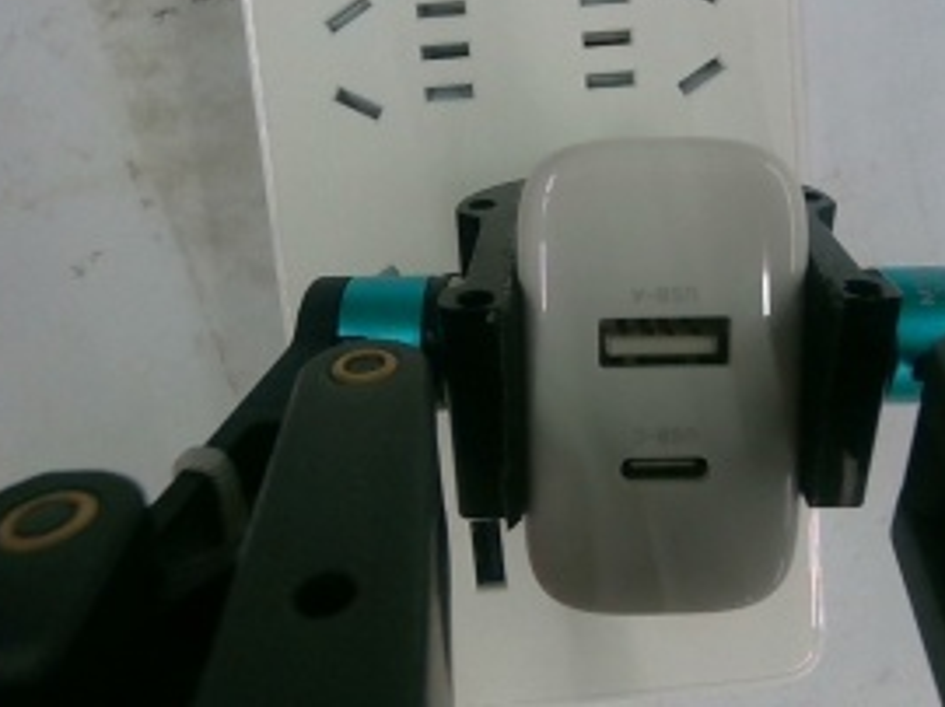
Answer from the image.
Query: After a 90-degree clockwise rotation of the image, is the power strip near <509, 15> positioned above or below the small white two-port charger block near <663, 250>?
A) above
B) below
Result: A
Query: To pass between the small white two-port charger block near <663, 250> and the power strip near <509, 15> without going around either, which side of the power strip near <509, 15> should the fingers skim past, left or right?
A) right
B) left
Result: A
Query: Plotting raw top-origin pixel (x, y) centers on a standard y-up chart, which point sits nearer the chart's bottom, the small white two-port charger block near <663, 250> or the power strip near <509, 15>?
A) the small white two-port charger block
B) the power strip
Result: B
